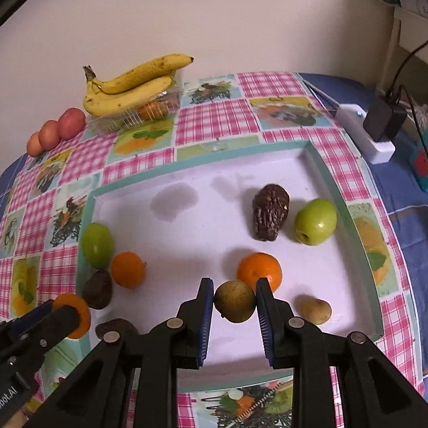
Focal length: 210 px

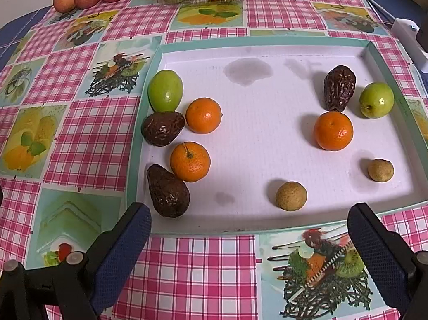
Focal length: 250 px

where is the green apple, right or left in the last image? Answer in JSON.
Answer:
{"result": "right"}
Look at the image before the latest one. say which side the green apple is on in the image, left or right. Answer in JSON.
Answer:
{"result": "left"}
